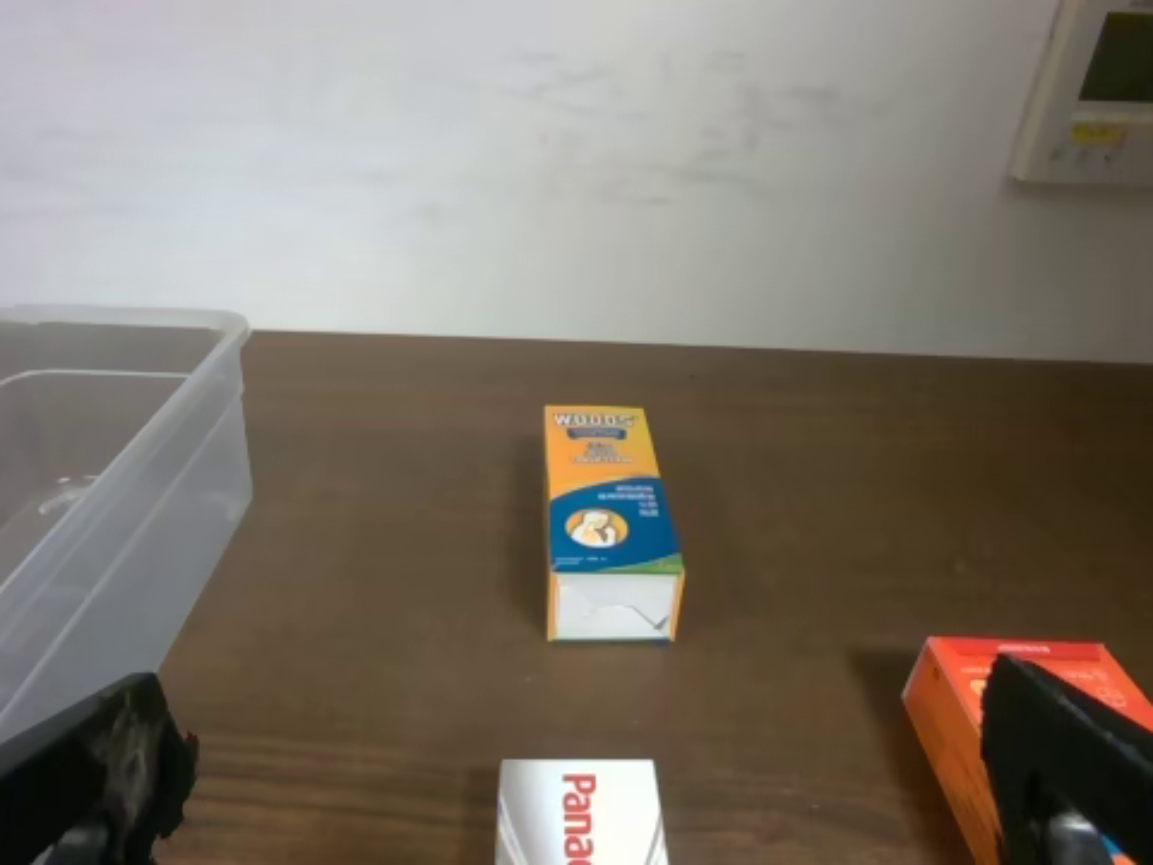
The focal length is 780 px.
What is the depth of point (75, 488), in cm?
42.4
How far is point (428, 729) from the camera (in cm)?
29.7
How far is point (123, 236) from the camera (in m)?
0.59
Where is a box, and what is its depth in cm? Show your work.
Location: (613, 549)
Opposite edges: (546, 523), (671, 523)
Size in pixels = 671 − 546 = 125 px
Physical size ≈ 5.6 cm
Distance from the camera = focal length × physical size ÷ size in pixels = 780 × 5.6 ÷ 125 = 34.9 cm
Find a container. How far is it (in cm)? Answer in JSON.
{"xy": [20, 491], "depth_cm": 40.2}
